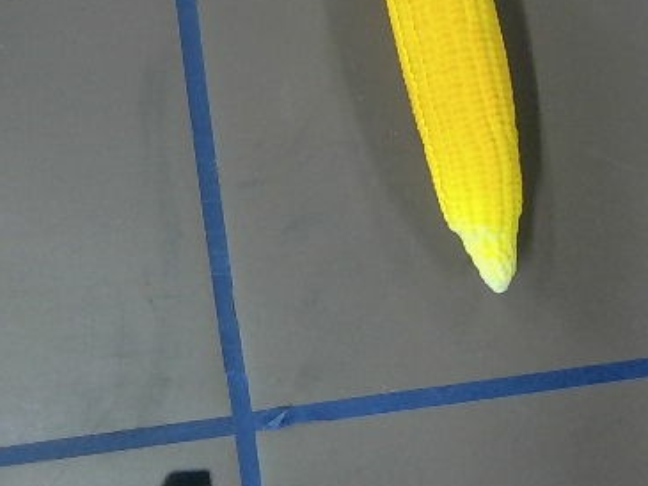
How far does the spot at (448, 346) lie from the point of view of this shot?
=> 41.6 centimetres
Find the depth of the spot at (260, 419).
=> 42.4 centimetres
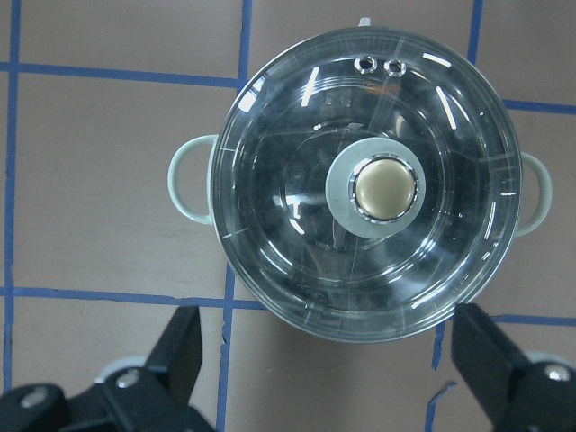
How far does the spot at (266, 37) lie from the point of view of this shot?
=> 43.2 centimetres
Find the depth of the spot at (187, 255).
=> 45.3 centimetres
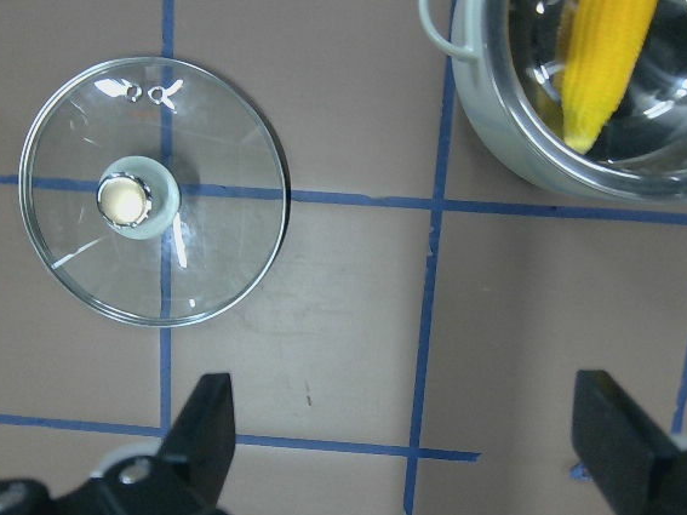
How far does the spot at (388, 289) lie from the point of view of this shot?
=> 50.2 centimetres
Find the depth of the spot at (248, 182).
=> 49.3 centimetres
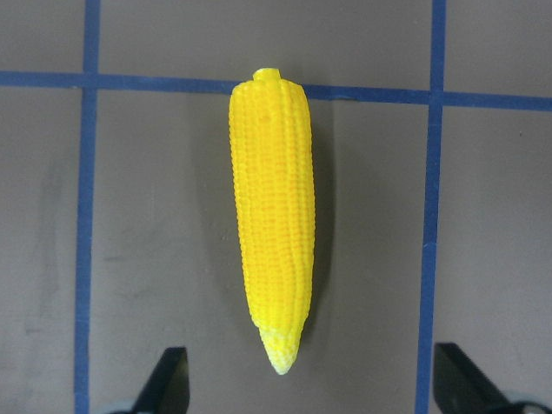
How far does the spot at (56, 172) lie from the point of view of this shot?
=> 26.5 centimetres
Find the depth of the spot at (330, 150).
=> 27.4 centimetres
